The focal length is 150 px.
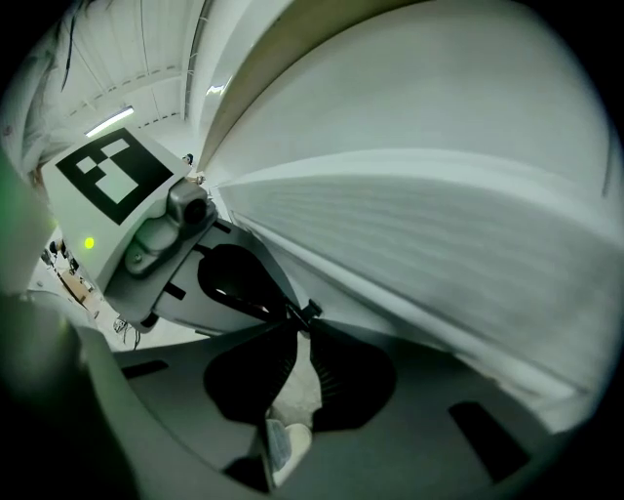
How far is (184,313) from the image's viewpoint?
62 mm

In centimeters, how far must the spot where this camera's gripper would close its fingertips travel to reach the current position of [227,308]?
5.3

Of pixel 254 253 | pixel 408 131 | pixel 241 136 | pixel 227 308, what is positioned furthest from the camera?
pixel 241 136

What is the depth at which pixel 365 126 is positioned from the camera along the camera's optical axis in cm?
6.9

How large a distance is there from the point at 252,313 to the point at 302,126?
0.472 ft

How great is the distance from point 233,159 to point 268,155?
0.440 feet

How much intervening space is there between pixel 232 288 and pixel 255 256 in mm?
33

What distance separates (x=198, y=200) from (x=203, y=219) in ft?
0.053

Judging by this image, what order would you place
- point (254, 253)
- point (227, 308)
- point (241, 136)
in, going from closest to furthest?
point (227, 308) → point (254, 253) → point (241, 136)

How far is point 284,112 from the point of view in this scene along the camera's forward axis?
0.101m

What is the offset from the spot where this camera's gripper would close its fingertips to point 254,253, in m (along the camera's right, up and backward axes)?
(-0.036, 0.048, -0.009)

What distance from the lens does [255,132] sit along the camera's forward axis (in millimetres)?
144

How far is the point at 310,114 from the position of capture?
8.7cm

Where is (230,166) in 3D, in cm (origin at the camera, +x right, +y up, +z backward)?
(-15.7, 16.4, -25.6)

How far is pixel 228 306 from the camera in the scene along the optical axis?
0.262 feet

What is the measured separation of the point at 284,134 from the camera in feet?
0.383

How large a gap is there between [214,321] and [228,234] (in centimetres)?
6.6

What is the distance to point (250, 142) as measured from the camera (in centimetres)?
16.4

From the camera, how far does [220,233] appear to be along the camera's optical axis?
0.105 m

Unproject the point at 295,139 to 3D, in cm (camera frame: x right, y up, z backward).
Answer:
(-1.1, 9.4, -11.1)

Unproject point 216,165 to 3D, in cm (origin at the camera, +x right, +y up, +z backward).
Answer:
(-25.0, 22.5, -33.6)

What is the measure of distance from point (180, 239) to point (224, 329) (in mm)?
63

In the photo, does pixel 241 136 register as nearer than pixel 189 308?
No

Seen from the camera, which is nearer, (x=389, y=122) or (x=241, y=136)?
(x=389, y=122)

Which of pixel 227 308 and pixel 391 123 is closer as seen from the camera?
pixel 391 123

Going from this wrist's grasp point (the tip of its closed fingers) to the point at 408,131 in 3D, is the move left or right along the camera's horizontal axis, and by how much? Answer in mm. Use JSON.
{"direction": "right", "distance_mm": 57}

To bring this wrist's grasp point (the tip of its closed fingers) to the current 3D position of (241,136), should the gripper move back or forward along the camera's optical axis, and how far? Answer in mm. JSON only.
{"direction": "forward", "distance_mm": 66}
